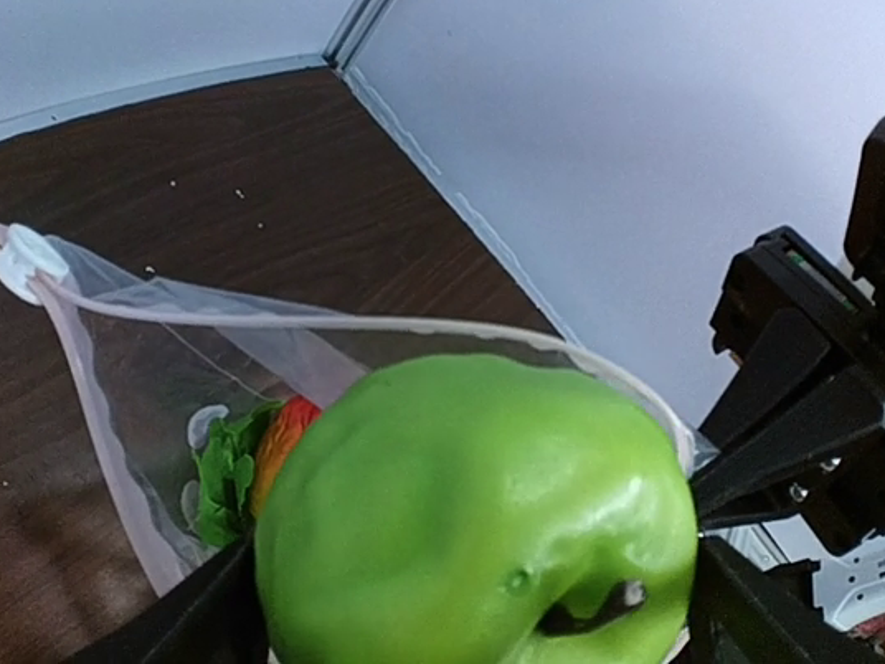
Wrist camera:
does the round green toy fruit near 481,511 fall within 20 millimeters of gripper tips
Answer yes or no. No.
